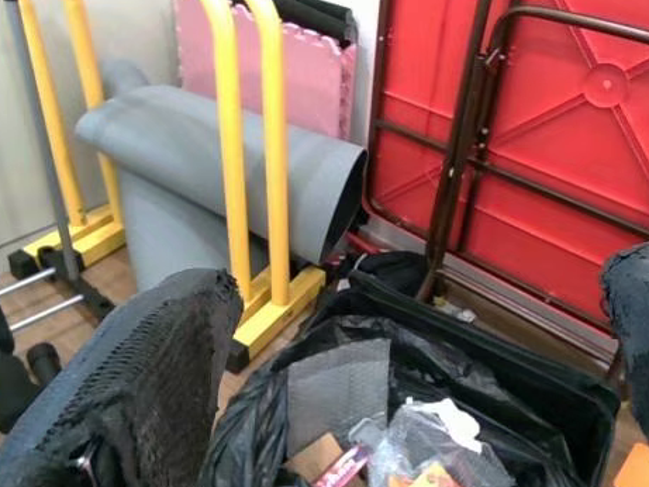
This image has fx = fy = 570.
The distance from the camera to the spot at pixel (x=456, y=255) is 1168 mm.
Going straight from the spot at pixel (x=327, y=26) to the spot at pixel (x=311, y=231) covers 436 mm.
Between the spot at pixel (x=565, y=242) and the spot at pixel (x=311, y=231), the more distant from the lens is the spot at pixel (x=311, y=231).
Of the spot at pixel (x=147, y=376) and the spot at pixel (x=430, y=140), nearest the camera position is the spot at pixel (x=147, y=376).
Of the spot at pixel (x=327, y=26) and the spot at pixel (x=180, y=292), the shallower in depth is the spot at pixel (x=180, y=292).
The 3D distance between the spot at pixel (x=430, y=140) and the spot at pixel (x=180, y=292) comes to 1065 mm.
